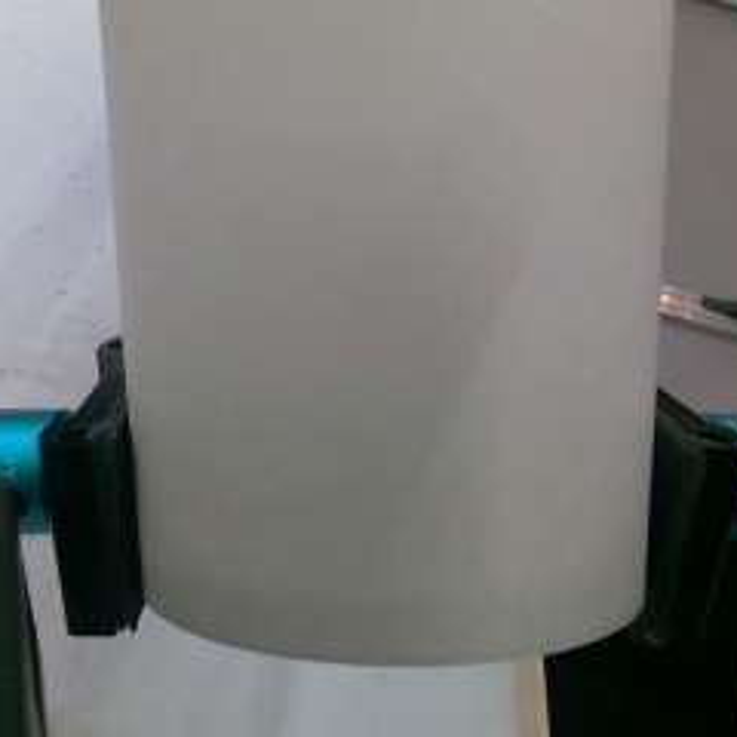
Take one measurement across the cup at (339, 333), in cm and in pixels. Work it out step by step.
Physical size ≈ 6.1 cm
Opposite edges: (124, 333), (655, 333)
Size in pixels = 655 - 124 = 531 px
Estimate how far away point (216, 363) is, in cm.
7.1
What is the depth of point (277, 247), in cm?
6.6
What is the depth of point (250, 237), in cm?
6.6
